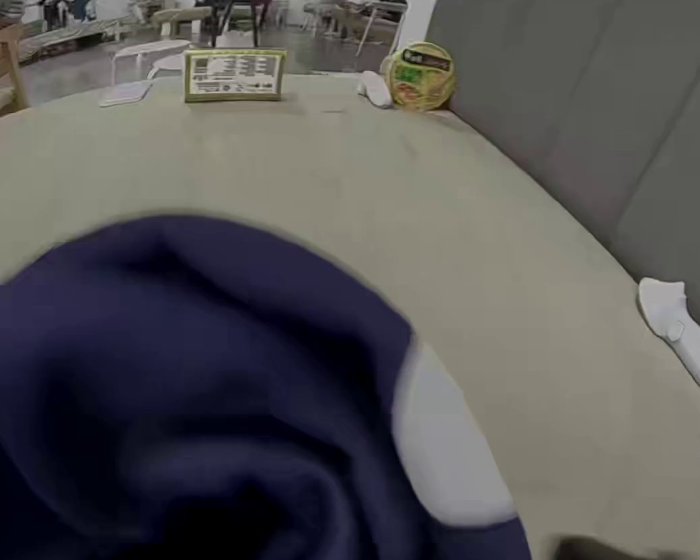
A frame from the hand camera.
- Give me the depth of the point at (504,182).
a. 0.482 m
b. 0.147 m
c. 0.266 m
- a.
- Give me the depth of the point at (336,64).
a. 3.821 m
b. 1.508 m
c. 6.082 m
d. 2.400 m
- a.
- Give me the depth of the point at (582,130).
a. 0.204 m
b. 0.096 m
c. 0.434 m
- c.
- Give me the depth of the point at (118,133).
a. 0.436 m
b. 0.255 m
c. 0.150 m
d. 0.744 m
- a.
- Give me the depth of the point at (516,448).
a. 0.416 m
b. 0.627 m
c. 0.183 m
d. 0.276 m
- c.
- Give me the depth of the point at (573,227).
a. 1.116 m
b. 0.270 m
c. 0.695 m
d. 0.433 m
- d.
